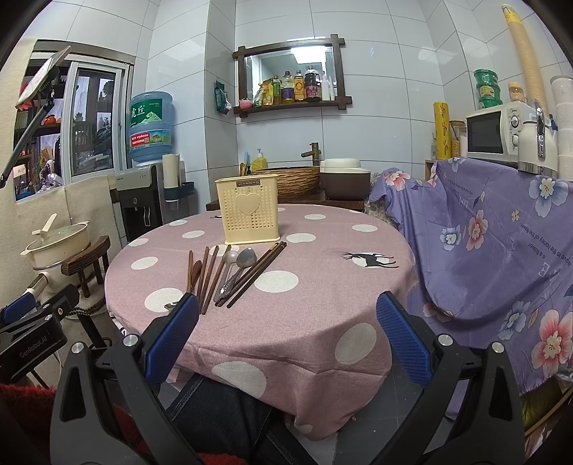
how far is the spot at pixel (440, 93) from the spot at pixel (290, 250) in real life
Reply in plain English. In the real scene, the spot at pixel (290, 250) and the spot at pixel (440, 93) are separated by 153.0 centimeters, point to point.
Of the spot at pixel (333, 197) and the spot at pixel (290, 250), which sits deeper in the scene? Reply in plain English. In this photo, of the spot at pixel (333, 197) and the spot at pixel (290, 250), the more distant one is the spot at pixel (333, 197).
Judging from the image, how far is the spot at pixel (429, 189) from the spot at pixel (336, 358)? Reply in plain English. The estimated distance from the spot at pixel (336, 358) to the spot at pixel (429, 189) is 93.0 centimeters.
